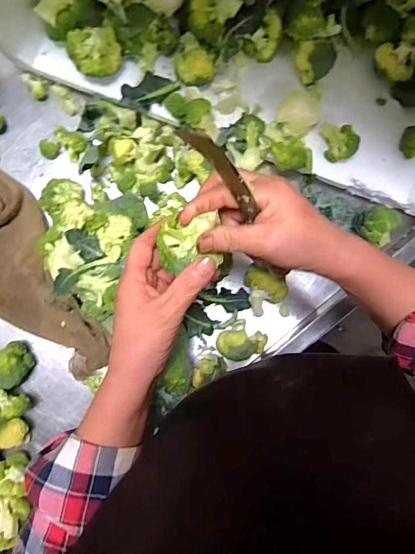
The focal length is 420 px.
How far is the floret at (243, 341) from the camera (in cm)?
51.2
